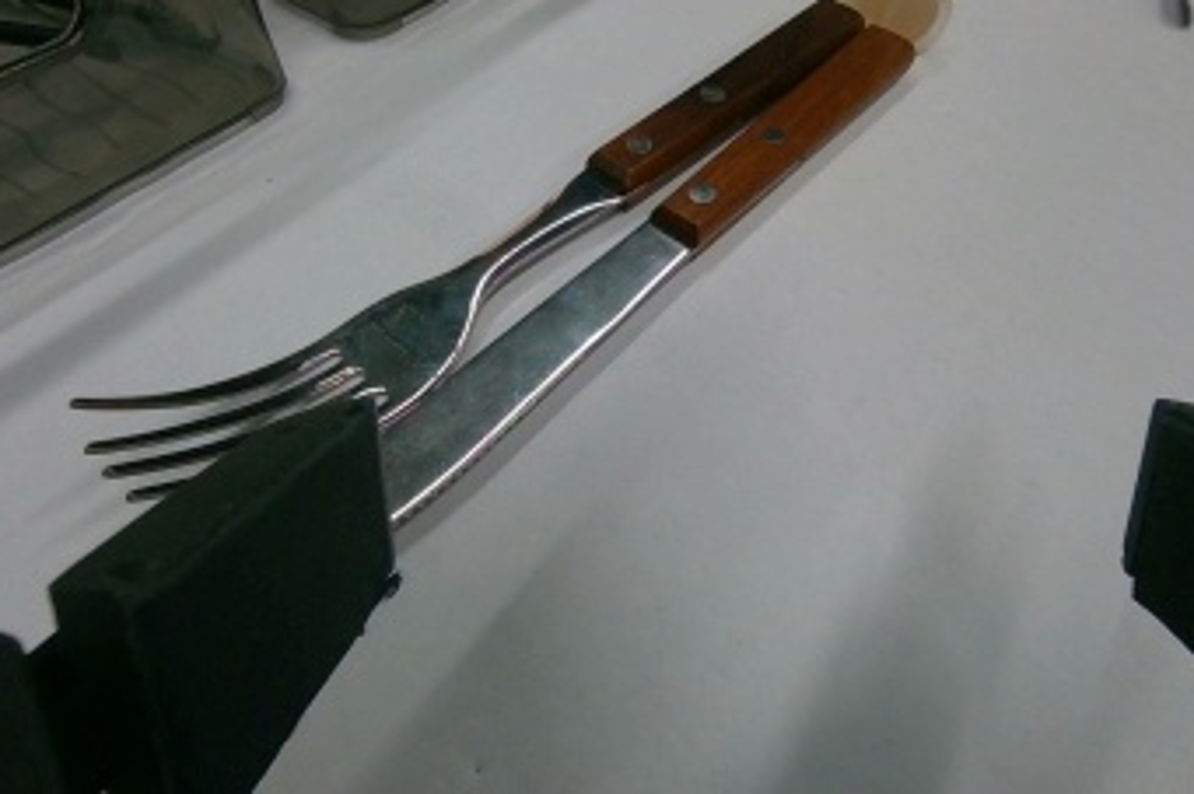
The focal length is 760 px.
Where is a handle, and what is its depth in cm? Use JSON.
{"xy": [786, 138], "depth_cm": 17.4}
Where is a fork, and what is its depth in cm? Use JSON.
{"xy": [386, 355], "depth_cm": 13.8}
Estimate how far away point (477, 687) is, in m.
0.11
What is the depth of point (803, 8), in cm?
20.6
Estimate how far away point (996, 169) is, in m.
0.19
